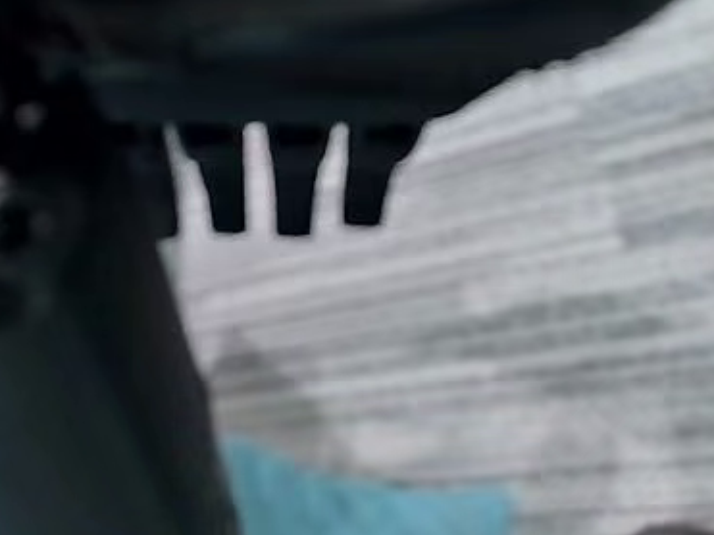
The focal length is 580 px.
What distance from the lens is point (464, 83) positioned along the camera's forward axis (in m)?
0.06

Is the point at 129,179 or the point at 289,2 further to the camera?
the point at 129,179

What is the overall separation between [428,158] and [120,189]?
0.43 m

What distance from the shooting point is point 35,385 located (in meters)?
0.06

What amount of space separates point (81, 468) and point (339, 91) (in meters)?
0.05

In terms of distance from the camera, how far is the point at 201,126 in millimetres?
97

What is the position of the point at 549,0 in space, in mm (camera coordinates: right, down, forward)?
(17, -23, 52)

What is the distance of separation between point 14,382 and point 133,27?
0.04 m

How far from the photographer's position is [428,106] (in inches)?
2.62

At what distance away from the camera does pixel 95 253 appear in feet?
0.20

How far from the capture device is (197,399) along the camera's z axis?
3.22 inches

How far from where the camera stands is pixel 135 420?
0.07m

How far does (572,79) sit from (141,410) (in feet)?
1.52

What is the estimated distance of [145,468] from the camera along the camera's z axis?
0.241 feet

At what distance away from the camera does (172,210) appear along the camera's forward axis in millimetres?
130

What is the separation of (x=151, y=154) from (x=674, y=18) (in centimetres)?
46.4

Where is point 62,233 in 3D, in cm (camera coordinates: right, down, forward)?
(-3.1, -0.4, 5.7)

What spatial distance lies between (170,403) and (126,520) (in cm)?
1.7

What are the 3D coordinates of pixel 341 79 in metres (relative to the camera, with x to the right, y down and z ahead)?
(-0.002, -0.019, 0.058)
